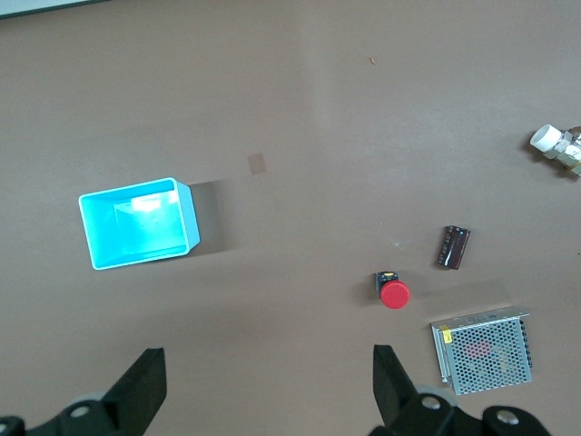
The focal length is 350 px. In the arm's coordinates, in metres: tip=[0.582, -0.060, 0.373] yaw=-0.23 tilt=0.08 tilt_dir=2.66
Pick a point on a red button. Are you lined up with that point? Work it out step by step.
Red button: at (394, 294)
Spot straight below the gripper: (306, 245)
Gap right in the image ≈ 0.119 m
Gap up in the image ≈ -0.058 m
Image right, in the arm's axes = (cos(yaw), sin(yaw)) = (cos(-0.23), sin(-0.23)) = (0.974, -0.228)
Image up, in the arm's axes = (-sin(yaw), cos(yaw)) = (0.228, 0.974)
Move = gap right × image right + gap up × image up = 0.119 × (0.974, -0.228) + (-0.058) × (0.228, 0.974) = (0.103, -0.084) m
Goal = tip + move = (0.582, -0.060) + (0.103, -0.084) = (0.685, -0.144) m
Length of the move = √(0.103² + (-0.084)²) = 0.133 m
Lined up (within 0.02 m)? 0.133 ≥ 0.02, so no
